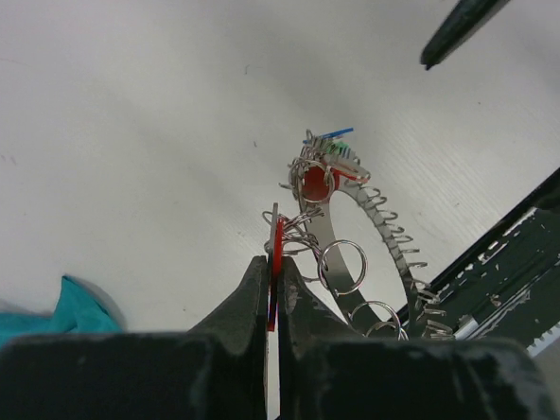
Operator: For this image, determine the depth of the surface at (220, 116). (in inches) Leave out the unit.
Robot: 15.9
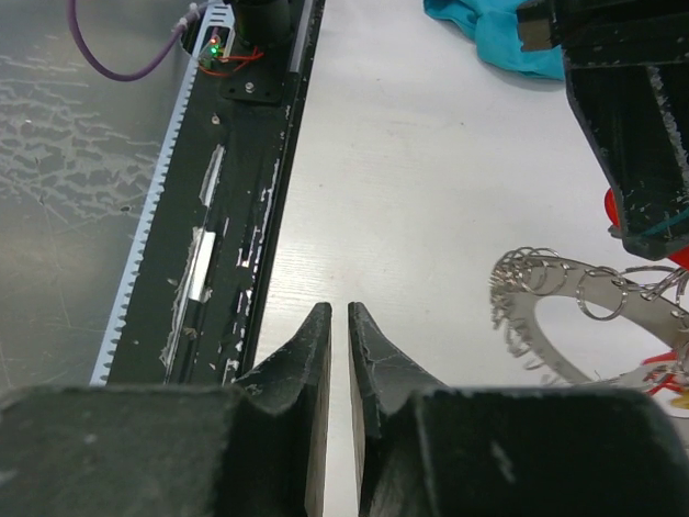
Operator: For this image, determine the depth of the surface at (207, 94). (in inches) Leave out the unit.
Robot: 18.8
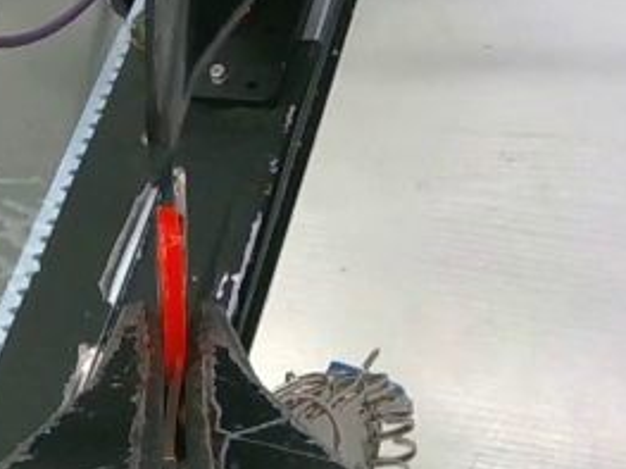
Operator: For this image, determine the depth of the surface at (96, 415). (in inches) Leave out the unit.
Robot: 3.7
